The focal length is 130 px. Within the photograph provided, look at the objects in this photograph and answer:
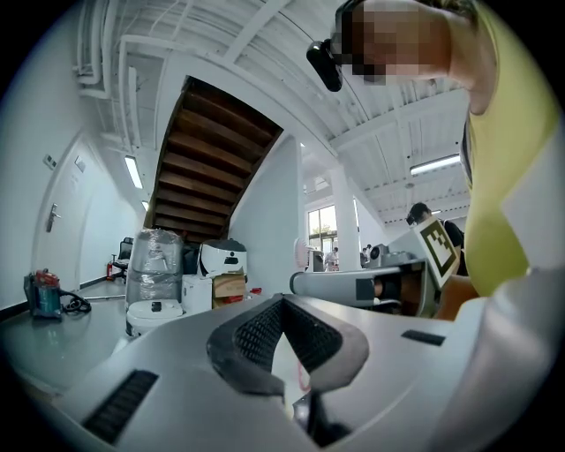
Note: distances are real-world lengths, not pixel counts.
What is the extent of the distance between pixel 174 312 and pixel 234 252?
0.858 metres

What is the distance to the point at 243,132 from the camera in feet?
4.817

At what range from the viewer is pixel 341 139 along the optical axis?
5.412 ft

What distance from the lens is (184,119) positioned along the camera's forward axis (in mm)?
1041

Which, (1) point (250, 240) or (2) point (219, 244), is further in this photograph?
(1) point (250, 240)

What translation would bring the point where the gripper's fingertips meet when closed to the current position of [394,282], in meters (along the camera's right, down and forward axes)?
(0.104, 0.003, -0.005)

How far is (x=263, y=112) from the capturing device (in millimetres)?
1181

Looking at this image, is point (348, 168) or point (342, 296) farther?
point (348, 168)

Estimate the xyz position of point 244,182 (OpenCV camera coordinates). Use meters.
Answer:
(-0.567, -0.691, 1.953)

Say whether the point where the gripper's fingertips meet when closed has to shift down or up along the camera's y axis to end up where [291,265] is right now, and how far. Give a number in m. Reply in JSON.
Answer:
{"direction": "down", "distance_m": 0.302}

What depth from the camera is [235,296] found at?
3.666 feet

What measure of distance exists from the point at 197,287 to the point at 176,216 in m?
1.532

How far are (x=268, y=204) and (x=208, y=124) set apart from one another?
1.237 metres

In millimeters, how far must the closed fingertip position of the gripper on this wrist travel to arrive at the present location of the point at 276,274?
1294

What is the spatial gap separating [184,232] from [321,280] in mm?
2551

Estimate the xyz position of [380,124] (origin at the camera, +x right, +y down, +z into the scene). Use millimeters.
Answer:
(1262, -1330, 1225)

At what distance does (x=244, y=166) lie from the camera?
174.6cm

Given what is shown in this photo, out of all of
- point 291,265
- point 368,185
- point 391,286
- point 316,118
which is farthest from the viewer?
point 368,185

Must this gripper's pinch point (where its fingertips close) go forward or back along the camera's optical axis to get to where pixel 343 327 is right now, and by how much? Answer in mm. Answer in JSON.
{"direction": "back", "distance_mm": 48}

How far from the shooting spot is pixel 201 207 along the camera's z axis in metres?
1.904

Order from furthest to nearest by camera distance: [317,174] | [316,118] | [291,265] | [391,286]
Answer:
[317,174]
[316,118]
[291,265]
[391,286]

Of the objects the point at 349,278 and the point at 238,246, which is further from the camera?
the point at 238,246

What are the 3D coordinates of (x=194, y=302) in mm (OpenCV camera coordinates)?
(-686, 593, 858)

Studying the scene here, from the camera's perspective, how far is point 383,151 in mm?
1771

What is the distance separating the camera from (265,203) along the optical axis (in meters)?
1.726

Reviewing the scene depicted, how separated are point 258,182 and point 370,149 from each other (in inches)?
76.43

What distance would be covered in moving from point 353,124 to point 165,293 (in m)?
3.004
